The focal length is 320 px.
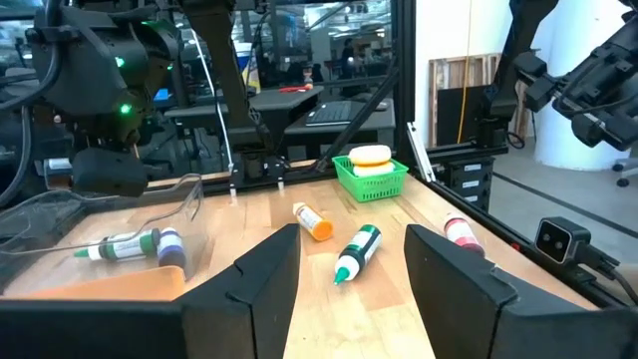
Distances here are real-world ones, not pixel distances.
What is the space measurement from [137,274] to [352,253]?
0.246m

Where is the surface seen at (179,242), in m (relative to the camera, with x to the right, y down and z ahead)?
(-0.191, 0.080, 0.432)

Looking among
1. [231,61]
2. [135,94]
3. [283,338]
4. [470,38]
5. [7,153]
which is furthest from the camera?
[470,38]

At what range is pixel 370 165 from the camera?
62.8cm

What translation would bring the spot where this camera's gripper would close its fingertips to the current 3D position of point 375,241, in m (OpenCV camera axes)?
(0.064, 0.063, 0.339)

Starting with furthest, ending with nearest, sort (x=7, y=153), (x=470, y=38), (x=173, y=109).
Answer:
(x=470, y=38) > (x=7, y=153) > (x=173, y=109)

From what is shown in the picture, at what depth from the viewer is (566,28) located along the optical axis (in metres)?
2.590

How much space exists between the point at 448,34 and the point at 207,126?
283.8cm

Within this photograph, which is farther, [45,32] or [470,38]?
[470,38]

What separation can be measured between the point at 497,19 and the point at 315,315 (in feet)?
11.995

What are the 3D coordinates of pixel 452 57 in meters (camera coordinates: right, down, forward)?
(1.286, -1.243, 3.174)

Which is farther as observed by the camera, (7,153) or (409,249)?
(7,153)

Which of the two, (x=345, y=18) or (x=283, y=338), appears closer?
(x=283, y=338)

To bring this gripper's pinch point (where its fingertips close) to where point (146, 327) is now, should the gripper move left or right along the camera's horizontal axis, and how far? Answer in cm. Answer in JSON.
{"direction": "left", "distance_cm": 3.0}

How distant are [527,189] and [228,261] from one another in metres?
2.580

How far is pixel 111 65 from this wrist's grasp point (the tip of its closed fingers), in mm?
247

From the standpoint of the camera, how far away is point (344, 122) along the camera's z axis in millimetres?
1021

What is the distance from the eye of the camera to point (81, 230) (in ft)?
2.033

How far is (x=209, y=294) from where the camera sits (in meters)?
0.061

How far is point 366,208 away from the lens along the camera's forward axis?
603 mm

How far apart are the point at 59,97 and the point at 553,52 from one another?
346.1cm

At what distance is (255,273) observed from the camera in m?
0.070

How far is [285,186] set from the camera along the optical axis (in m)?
0.749

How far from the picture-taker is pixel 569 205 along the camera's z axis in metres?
2.176

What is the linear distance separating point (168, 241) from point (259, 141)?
33.2 cm

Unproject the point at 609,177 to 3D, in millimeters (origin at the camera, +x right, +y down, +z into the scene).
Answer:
(2320, -48, 2576)

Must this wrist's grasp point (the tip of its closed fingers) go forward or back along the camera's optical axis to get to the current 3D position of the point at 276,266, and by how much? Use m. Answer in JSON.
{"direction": "back", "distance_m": 0.036}
